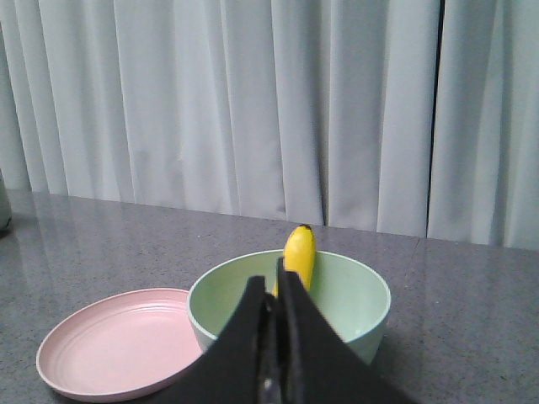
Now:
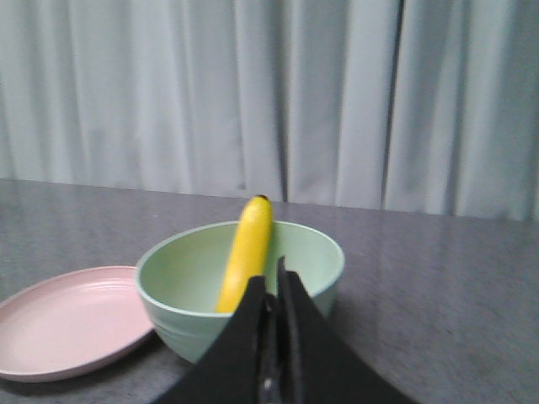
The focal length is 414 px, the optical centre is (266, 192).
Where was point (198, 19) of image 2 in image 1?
[245, 48]
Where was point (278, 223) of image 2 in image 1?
[321, 253]
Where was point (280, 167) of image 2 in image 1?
[321, 192]
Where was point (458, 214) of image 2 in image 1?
[506, 245]
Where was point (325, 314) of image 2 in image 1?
[375, 355]
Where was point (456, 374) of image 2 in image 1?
out of view
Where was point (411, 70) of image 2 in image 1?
[459, 99]
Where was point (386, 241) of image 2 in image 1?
[432, 273]
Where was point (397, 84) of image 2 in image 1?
[444, 113]
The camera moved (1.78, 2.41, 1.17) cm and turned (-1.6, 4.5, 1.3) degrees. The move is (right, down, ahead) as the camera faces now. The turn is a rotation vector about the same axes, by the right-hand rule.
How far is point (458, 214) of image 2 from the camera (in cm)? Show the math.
Same point in image 1: (506, 245)
Lens distortion: small
Without the rotation = (506, 245) rotated by (1.6, -4.5, -1.3) degrees = (465, 227)
Parallax in y = 227 − 214 = 13 px
Pixels from centre = 227 − 192 = 35 px
Depth = (focal length × move down − pixels from centre × move ahead) / parallax = (414 × 2.41 − 35 × 1.17) / 13 = (997.74 − 40.95) / 13 = 956.79 / 13 = 73.6 cm
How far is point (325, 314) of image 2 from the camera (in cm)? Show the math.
Same point in image 1: (375, 355)
Lens distortion: small
Without the rotation = (375, 355) rotated by (1.6, -4.5, -1.3) degrees = (343, 337)
Parallax in y = 337 − 314 = 23 px
Pixels from centre = 337 − 192 = 145 px
Depth = (focal length × move down − pixels from centre × move ahead) / parallax = (414 × 2.41 − 145 × 1.17) / 23 = (997.74 − 169.65) / 23 = 828.09 / 23 = 36.0 cm
